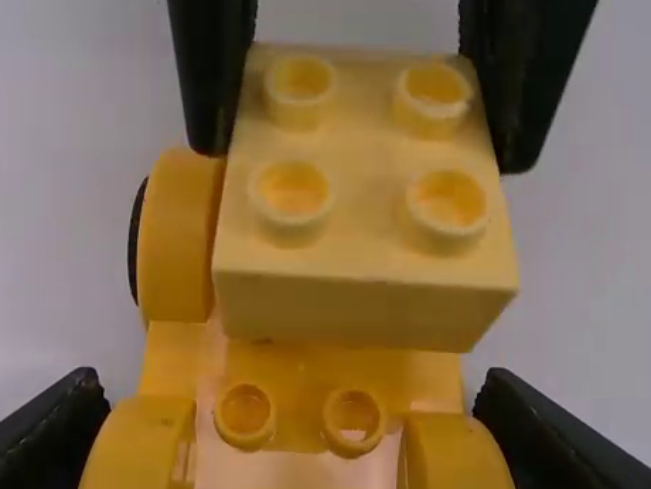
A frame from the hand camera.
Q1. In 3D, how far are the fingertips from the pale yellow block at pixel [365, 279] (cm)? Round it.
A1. 4 centimeters

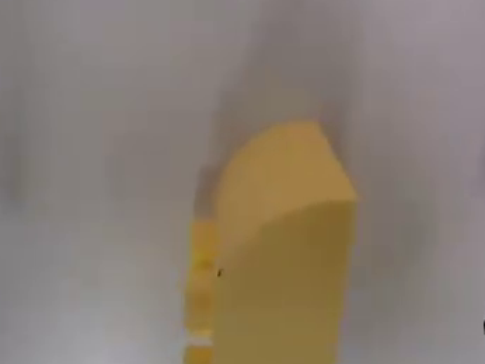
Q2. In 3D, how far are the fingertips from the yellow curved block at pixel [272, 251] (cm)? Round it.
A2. 3 centimeters

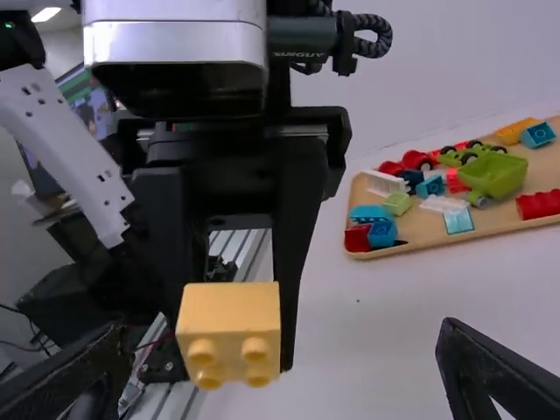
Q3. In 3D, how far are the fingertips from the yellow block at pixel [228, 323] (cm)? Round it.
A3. 2 centimeters

